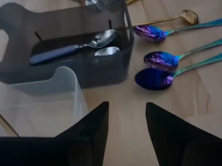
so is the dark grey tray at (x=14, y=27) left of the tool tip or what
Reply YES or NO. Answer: YES
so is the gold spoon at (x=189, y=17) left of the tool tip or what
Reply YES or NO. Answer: NO
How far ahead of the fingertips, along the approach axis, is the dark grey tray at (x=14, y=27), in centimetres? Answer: 16.8 cm forward.
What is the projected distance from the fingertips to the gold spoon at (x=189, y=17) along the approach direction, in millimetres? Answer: Around 217 mm forward.
